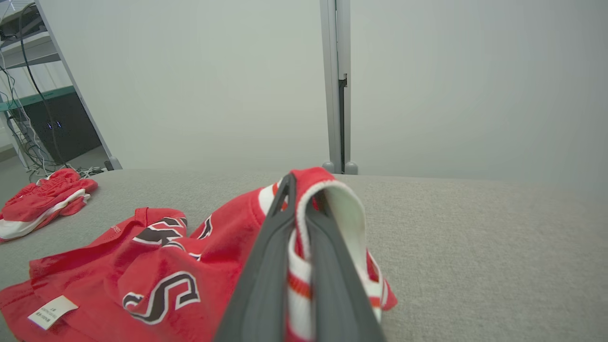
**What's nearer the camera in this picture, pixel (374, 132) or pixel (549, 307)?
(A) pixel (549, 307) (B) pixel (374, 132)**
A

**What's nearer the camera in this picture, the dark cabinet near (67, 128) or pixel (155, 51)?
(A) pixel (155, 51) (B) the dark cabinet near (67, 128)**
A

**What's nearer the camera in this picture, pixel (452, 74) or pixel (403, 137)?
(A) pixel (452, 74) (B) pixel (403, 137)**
A

